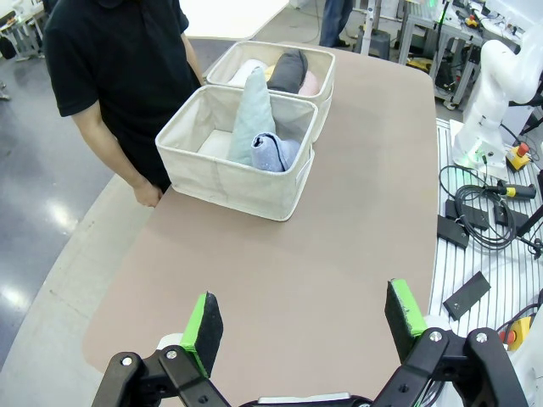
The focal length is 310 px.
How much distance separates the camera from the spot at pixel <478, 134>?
81 cm.
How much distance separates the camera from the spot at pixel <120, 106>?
67 cm.
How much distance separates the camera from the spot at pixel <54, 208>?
174 cm.
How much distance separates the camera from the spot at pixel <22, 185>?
187 cm.
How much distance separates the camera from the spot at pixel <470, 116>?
83 cm.
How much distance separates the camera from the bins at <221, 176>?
56 cm.
